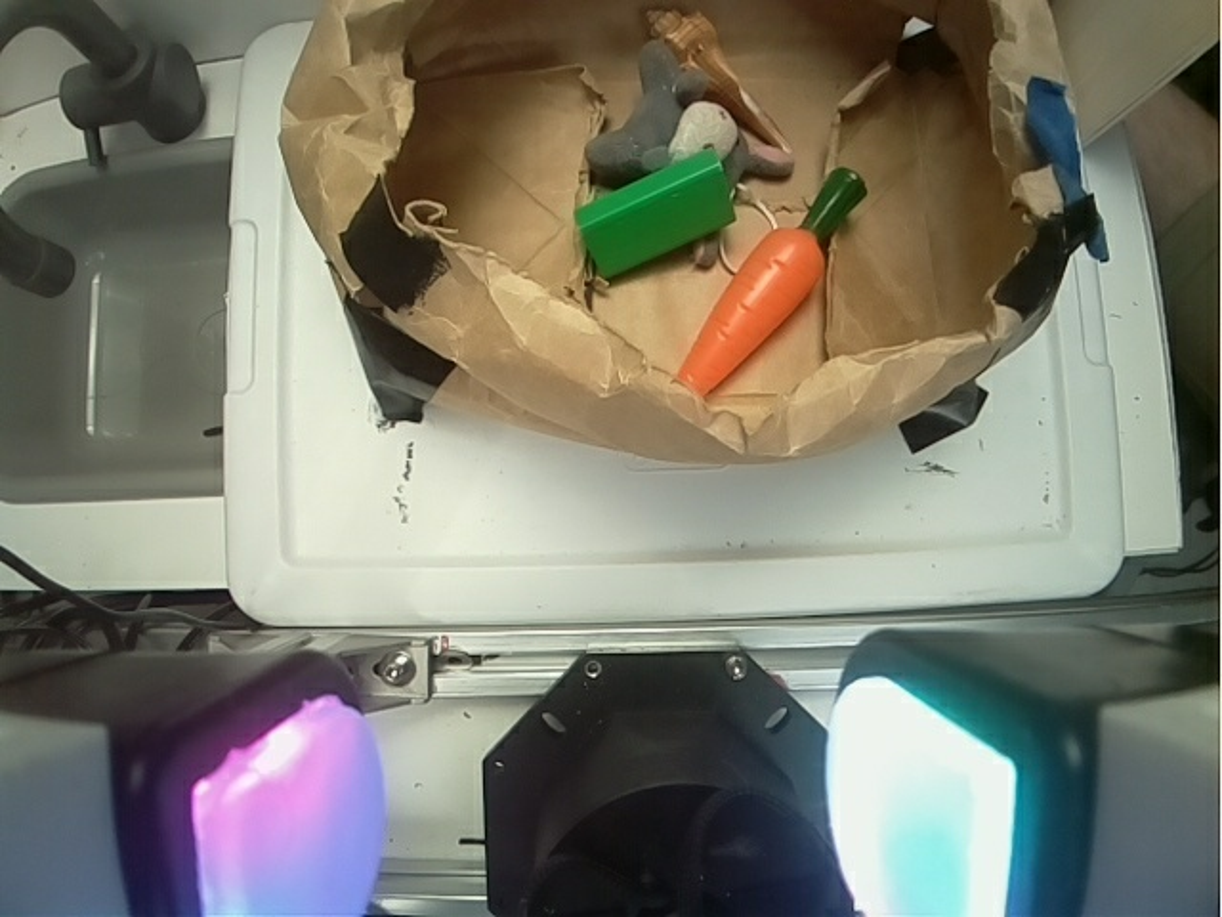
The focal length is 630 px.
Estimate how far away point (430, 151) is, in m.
0.289
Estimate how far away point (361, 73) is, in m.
0.191
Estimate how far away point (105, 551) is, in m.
0.300
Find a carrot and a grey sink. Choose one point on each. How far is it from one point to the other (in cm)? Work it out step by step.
Carrot: at (758, 304), depth: about 26.0 cm
Grey sink: at (98, 344), depth: about 35.7 cm
Difference across the image: about 36.2 cm
Depth difference = 35.7 - 26.0 = 9.7 cm
Straight-line distance = sqrt(difference across the image^2 + depth difference^2) = sqrt(36.2^2 + 9.7^2) = 37.5 cm
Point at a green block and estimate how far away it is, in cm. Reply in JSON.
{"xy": [659, 213], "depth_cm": 25.3}
